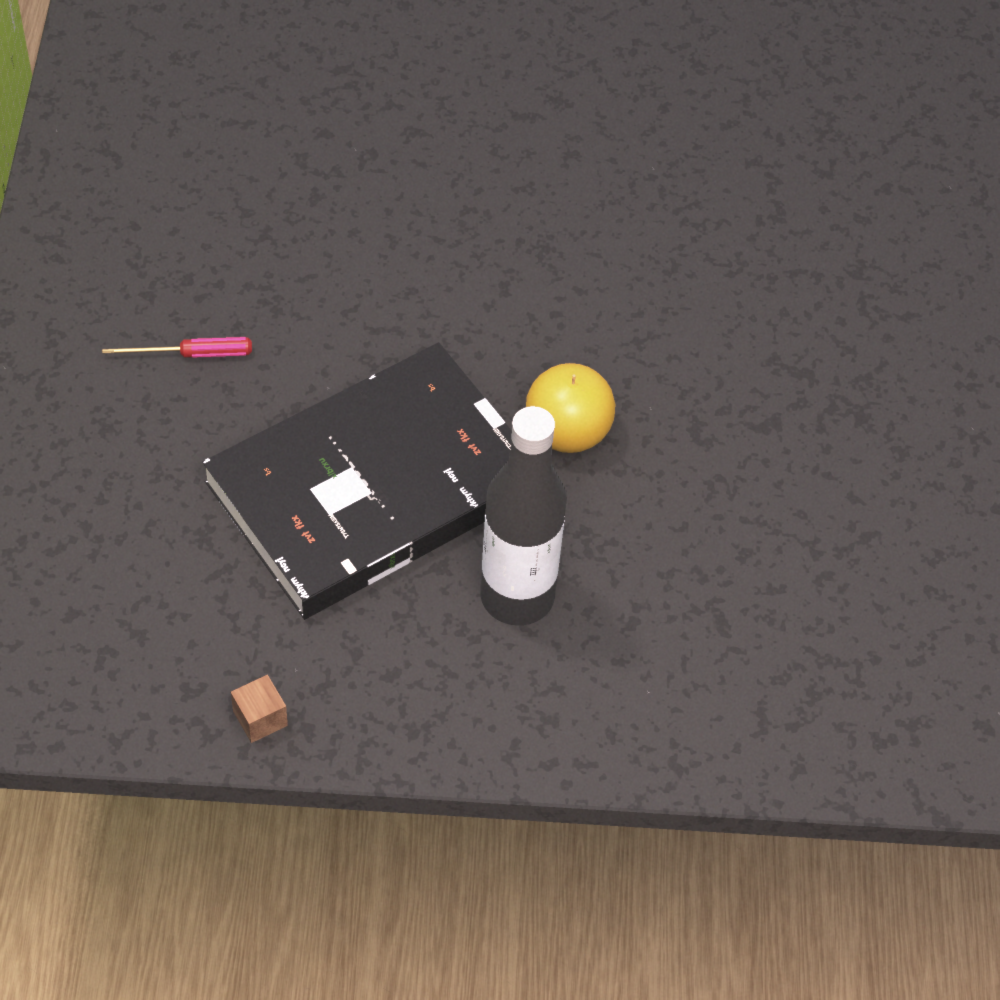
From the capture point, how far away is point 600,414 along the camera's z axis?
1768mm

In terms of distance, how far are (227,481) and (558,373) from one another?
283 millimetres

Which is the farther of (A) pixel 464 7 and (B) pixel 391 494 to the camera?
(A) pixel 464 7

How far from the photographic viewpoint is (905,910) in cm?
229.5

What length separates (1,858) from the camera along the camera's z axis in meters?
2.28

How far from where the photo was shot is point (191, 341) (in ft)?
6.04

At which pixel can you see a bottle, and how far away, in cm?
[524,525], 160.0 cm

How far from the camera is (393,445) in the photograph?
1774 millimetres

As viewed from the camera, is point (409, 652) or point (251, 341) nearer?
point (409, 652)

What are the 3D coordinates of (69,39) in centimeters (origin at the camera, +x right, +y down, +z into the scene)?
(-40.9, -43.7, 205.7)

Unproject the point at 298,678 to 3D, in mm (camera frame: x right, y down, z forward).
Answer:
(-156, 139, 1682)

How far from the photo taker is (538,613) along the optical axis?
1.71 meters

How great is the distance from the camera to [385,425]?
5.856ft

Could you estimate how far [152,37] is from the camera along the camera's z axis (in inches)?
81.21

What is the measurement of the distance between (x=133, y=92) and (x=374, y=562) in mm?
583

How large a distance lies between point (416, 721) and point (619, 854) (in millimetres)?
711

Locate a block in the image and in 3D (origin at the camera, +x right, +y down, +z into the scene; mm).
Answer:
(259, 708), at (-181, 157, 1631)

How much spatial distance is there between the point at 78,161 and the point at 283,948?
833mm

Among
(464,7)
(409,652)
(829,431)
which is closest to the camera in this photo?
(409,652)
